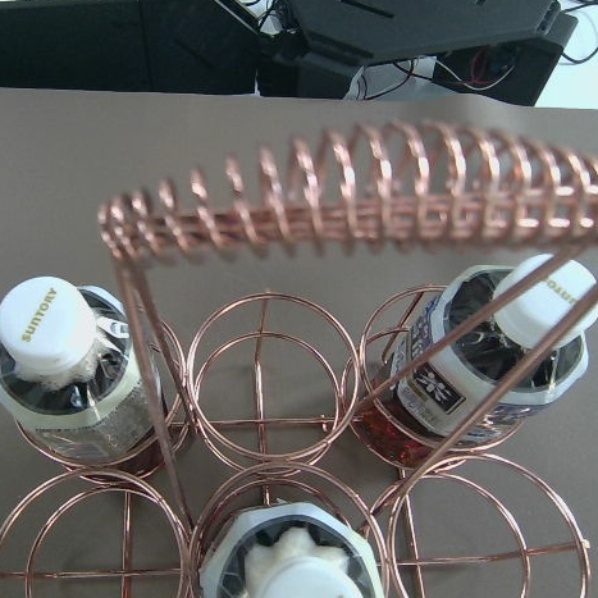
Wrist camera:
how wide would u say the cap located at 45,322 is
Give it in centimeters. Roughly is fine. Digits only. 3
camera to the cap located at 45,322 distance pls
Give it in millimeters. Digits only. 201
